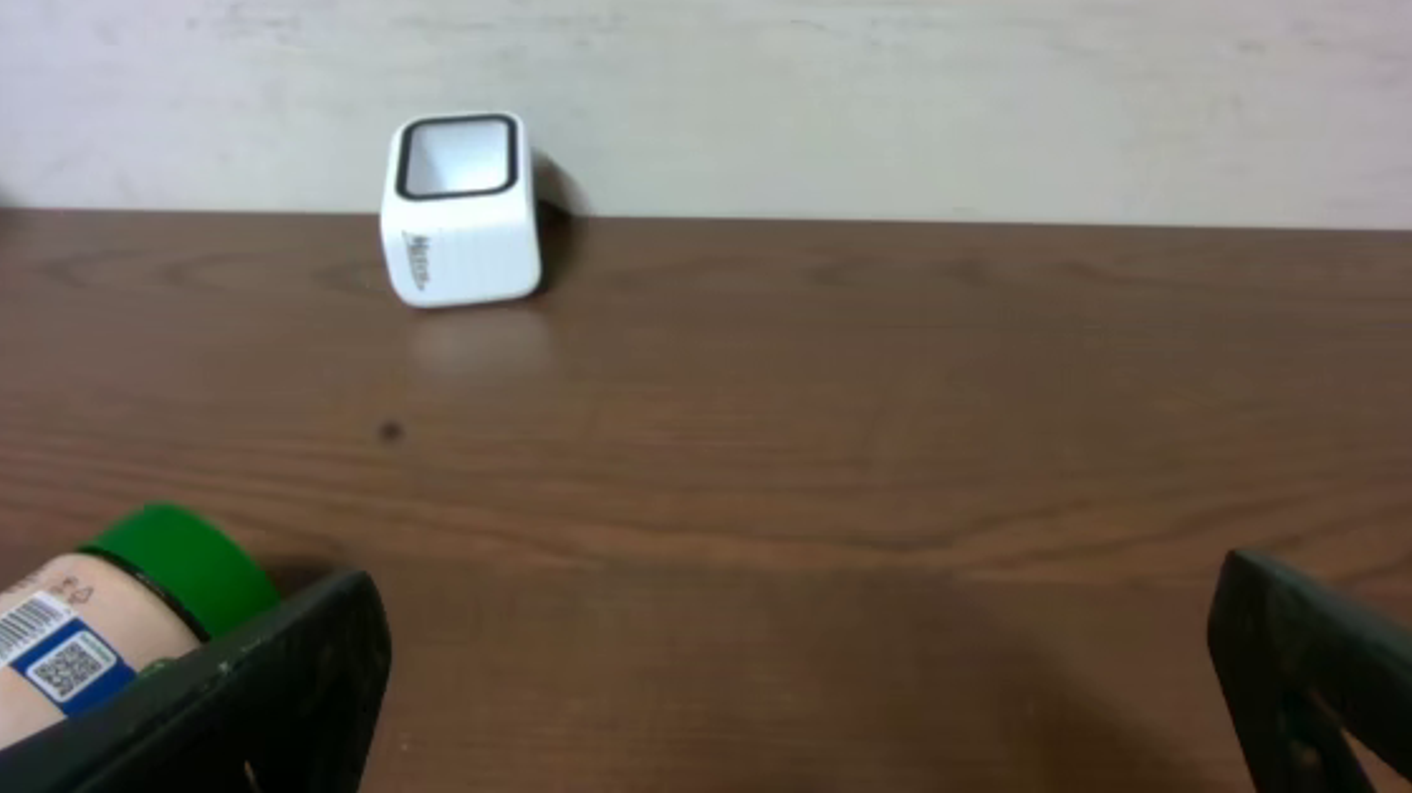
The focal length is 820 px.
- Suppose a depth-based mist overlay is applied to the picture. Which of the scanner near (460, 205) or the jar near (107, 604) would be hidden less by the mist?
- the jar
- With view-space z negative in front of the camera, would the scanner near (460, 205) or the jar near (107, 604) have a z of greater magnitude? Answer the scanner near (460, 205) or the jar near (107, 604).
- the scanner
